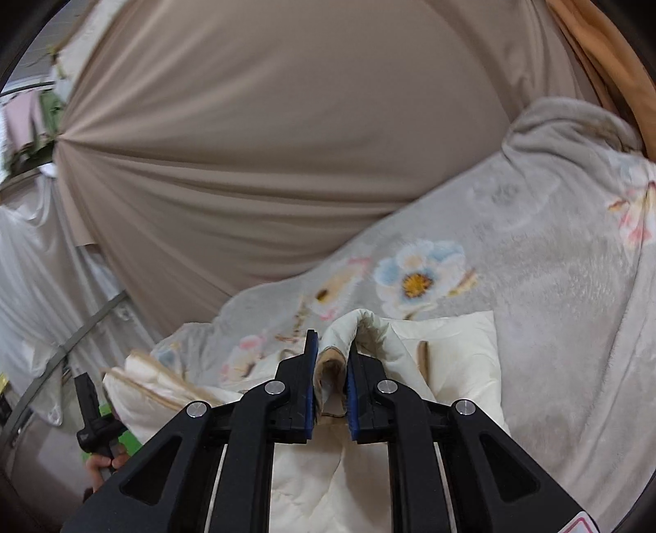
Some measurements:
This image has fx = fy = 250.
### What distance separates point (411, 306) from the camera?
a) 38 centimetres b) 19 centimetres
a

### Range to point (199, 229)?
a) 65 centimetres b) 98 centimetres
a

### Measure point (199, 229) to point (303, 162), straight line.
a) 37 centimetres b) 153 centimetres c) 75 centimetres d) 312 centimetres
a

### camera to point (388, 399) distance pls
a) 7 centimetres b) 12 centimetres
a

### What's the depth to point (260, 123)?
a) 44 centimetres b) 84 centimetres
a

